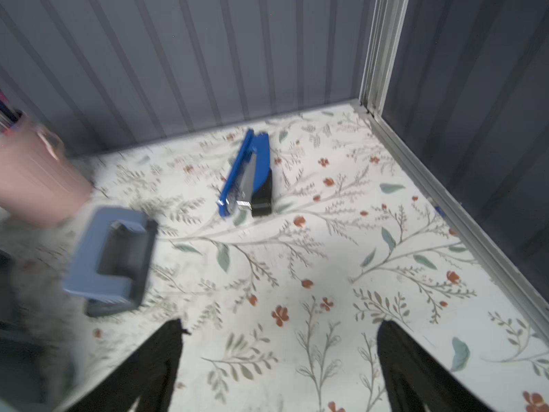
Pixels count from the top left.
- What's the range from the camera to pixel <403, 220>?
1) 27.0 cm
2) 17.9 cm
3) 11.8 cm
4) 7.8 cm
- 1) 27.0 cm
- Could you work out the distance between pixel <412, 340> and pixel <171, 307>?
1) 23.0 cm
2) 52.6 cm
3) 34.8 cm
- 1) 23.0 cm
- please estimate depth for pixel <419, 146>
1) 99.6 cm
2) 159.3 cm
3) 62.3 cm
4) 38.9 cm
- 4) 38.9 cm
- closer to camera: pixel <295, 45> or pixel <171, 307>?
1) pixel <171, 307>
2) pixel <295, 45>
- 1) pixel <171, 307>
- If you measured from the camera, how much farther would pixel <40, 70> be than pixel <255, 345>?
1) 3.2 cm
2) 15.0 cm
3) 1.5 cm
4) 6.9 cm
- 2) 15.0 cm
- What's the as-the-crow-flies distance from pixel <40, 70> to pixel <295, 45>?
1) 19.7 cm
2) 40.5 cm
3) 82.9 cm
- 2) 40.5 cm
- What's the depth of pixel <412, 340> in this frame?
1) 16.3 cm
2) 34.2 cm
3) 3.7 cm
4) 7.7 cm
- 4) 7.7 cm
